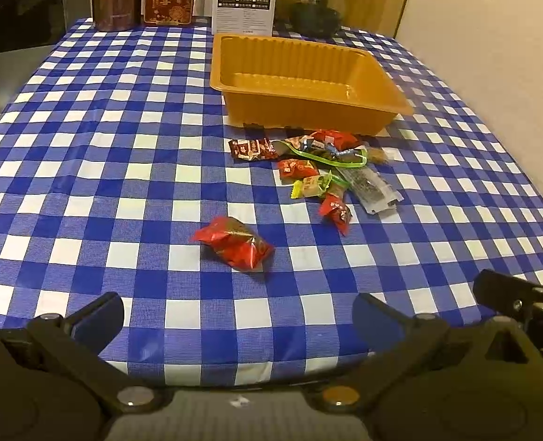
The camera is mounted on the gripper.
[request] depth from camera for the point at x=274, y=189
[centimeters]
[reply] Its depth is about 38.0 cm.
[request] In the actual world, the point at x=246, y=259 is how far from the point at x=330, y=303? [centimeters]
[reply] About 8.1 cm apart.
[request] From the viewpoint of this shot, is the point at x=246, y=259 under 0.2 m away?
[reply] No
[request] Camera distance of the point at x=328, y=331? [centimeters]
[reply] Somewhere near 27.2 cm.
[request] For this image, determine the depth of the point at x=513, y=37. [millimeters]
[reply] That's 485 mm.
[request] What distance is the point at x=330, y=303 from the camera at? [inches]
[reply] Its depth is about 11.4 in.
